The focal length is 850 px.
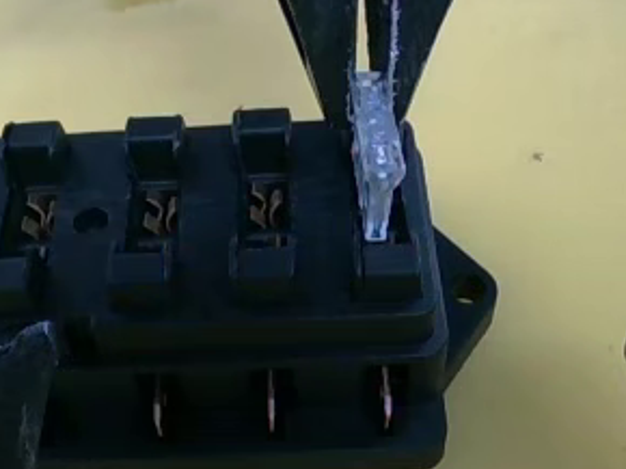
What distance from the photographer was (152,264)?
96 millimetres

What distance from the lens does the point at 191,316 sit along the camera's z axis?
0.097 m

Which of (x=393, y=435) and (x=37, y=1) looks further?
(x=37, y=1)

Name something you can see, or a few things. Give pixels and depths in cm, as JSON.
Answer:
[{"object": "fuse box", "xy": [115, 288], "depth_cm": 9.5}]

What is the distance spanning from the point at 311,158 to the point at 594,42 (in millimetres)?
77

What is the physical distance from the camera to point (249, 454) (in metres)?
0.104

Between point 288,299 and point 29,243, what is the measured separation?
36mm

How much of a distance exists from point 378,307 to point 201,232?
0.024 metres

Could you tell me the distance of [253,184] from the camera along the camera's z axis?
108 millimetres

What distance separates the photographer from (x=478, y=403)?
115mm

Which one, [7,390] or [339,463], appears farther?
[339,463]

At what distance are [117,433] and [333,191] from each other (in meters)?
0.041

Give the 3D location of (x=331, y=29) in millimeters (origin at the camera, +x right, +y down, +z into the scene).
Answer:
(2, -23, 98)

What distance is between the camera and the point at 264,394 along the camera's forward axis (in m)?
0.104

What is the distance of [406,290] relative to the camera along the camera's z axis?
9.5 cm

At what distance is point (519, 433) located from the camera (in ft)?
0.365

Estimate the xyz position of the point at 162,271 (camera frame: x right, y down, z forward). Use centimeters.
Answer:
(-1.7, 0.4, 9.5)

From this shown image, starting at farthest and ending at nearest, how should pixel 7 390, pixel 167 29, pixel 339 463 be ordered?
1. pixel 167 29
2. pixel 339 463
3. pixel 7 390
